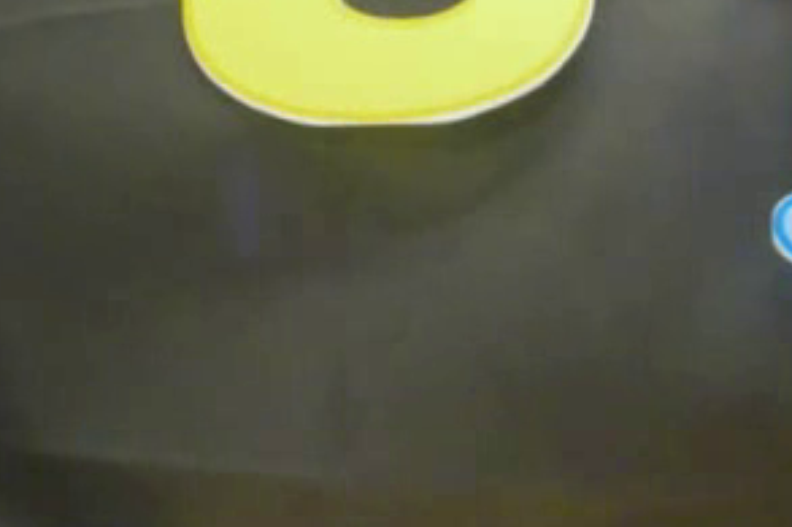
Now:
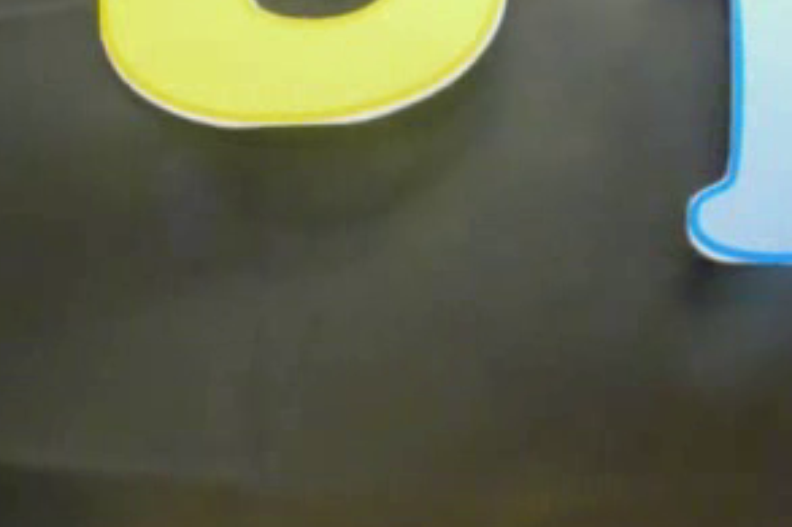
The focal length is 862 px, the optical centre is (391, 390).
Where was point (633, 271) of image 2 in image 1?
[718, 275]
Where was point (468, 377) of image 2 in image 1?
[553, 378]
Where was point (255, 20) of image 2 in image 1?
[341, 19]
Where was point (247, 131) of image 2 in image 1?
[333, 129]
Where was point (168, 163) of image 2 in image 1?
[251, 160]
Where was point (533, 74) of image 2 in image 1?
[618, 77]
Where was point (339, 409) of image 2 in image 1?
[422, 409]
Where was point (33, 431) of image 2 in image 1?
[110, 426]
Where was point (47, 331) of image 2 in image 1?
[127, 326]
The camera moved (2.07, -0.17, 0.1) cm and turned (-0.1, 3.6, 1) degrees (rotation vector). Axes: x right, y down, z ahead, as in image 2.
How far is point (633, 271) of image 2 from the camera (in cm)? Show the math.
In image 1: (718, 275)
Lens distortion: too large to triangulate
Estimated depth ≈ 54.5 cm
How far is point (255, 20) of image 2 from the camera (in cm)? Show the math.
In image 1: (341, 19)
Lens distortion: too large to triangulate
Estimated depth ≈ 54.6 cm
